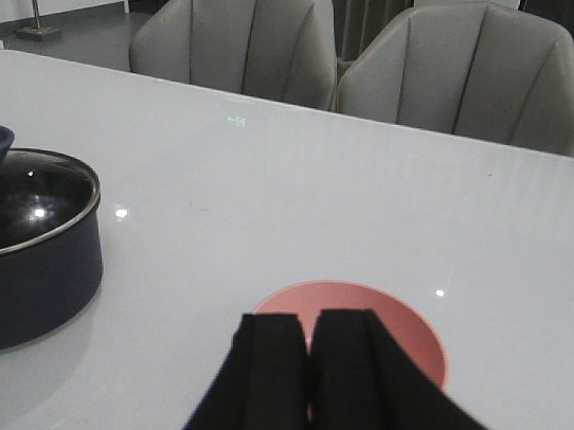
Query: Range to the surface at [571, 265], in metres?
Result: Approx. 0.550 m.
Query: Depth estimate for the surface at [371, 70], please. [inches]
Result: Approx. 42.4 in.
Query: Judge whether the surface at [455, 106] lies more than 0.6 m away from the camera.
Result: Yes.
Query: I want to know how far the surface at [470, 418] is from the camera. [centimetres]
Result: Approx. 7.7 cm.
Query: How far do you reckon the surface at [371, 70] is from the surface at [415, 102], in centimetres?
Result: Approx. 12.3 cm.
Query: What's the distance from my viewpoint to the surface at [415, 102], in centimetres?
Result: Approx. 111.5 cm.
